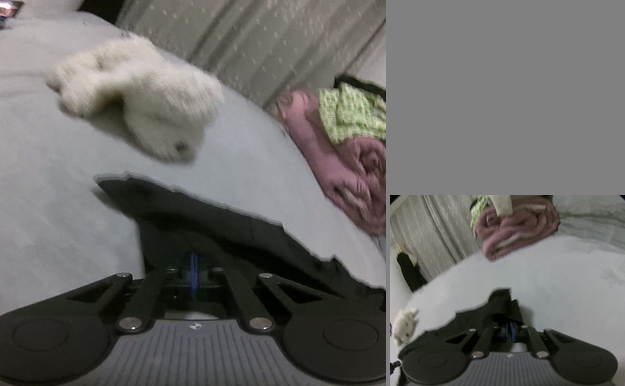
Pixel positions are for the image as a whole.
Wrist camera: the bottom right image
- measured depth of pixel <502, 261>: 51.2 centimetres
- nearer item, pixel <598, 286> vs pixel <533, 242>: Pixel <598, 286>
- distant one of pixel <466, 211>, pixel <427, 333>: Pixel <466, 211>
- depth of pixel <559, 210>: 48.0 centimetres
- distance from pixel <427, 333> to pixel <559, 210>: 88.8 centimetres
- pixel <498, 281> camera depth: 36.6 centimetres
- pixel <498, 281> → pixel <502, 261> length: 18.2 centimetres
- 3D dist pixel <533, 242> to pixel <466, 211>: 186.6 centimetres
